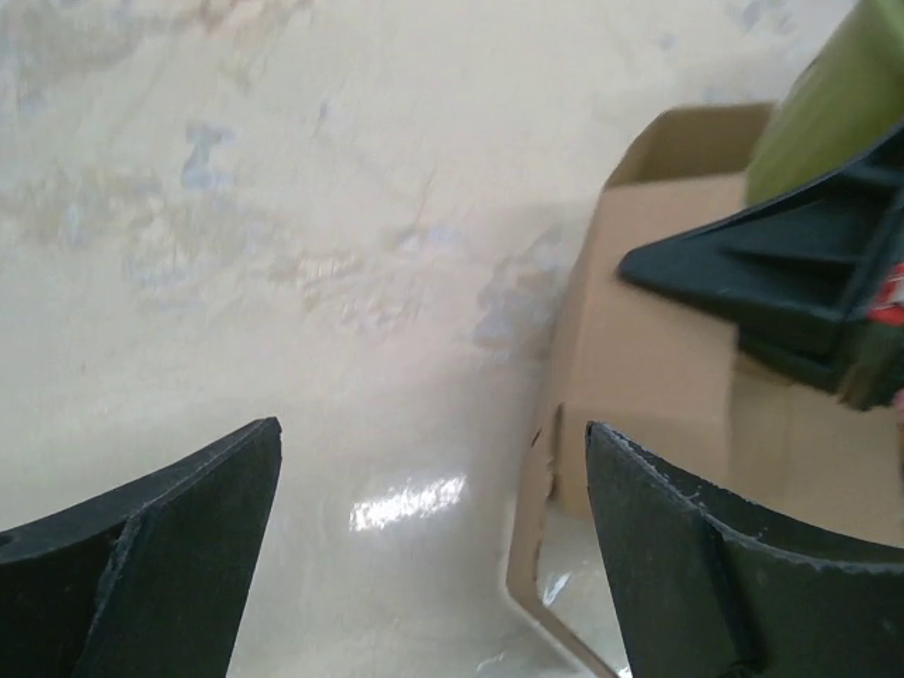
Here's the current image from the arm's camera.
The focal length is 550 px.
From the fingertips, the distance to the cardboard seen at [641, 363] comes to 8.6 cm.
